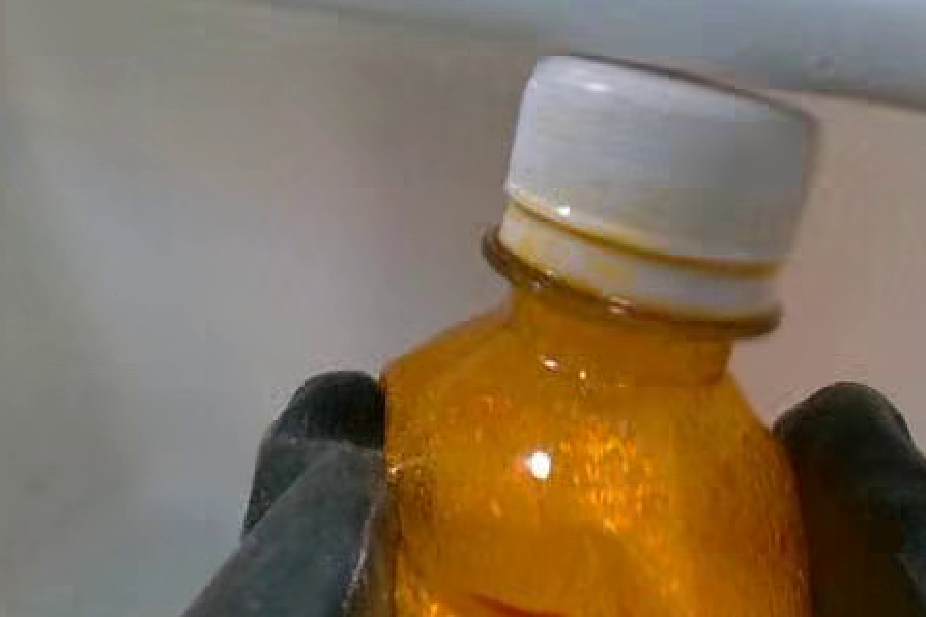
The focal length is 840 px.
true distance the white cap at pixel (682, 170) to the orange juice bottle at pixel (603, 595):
0.038m.
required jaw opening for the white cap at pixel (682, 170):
0.024m.
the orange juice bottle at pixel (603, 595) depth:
0.077m.
